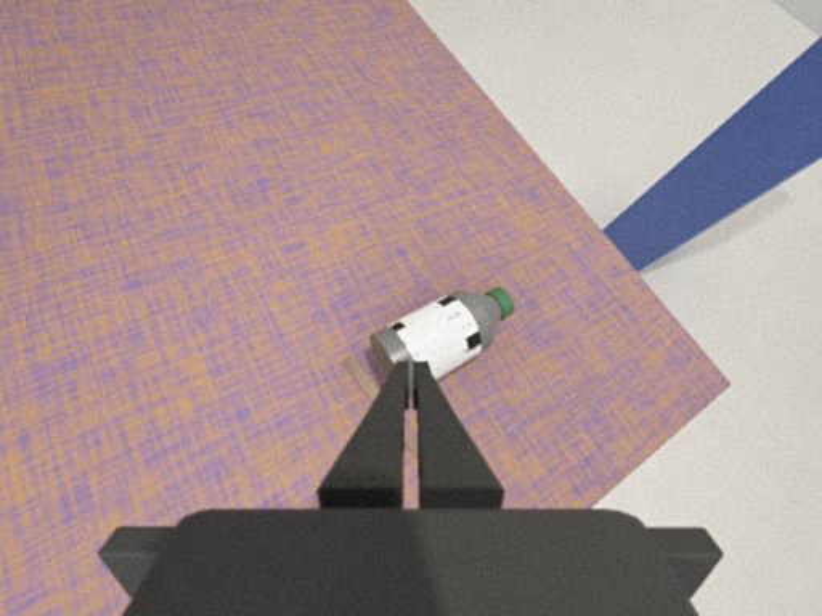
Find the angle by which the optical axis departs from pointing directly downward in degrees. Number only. 25
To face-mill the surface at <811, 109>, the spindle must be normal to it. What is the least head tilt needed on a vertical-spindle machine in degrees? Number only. 90
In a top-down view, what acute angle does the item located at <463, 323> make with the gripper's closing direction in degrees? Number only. 32
